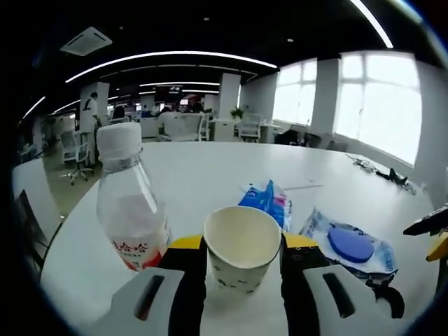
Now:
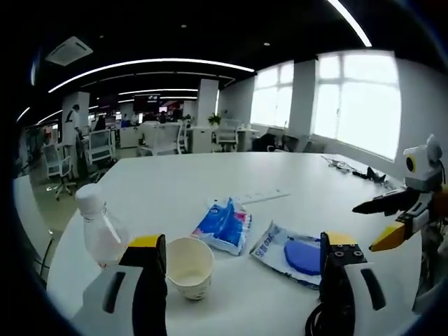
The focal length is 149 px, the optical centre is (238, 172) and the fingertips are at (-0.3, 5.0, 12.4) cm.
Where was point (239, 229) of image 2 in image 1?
[280, 213]
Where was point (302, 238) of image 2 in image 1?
[341, 226]
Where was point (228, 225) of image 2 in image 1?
[270, 208]
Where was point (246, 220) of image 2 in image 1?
[286, 205]
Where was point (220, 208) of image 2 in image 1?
[257, 191]
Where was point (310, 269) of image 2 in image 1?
[355, 256]
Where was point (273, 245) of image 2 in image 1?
[317, 231]
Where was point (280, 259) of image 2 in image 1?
[325, 245]
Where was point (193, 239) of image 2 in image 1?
[246, 208]
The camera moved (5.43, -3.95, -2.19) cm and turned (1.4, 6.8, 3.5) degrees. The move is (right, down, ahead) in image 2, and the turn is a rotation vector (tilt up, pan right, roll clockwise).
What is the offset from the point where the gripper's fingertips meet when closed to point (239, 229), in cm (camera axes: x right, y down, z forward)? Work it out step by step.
Match in image 1: (280, 213)
Lens distortion: too large to triangulate
Depth ≈ 30.8 cm
Right of the camera ≈ 0.1 cm
Down from the camera ≈ 12.3 cm
From the fingertips = (right, down, depth) − fingertips = (0.1, 12.3, 30.8) − (-0.3, 5.0, 12.4) = (0.4, 7.3, 18.4) cm
Is that point where the fingertips would close? no
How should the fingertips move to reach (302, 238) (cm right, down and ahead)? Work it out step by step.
Match in image 1: (341, 226)
Lens distortion: too large to triangulate
Depth ≈ 28.3 cm
Right of the camera ≈ 14.0 cm
Down from the camera ≈ 14.4 cm
From the fingertips = (right, down, depth) − fingertips = (14.0, 14.4, 28.3) − (-0.3, 5.0, 12.4) = (14.3, 9.4, 15.9) cm
Is that point where the fingertips would close? no
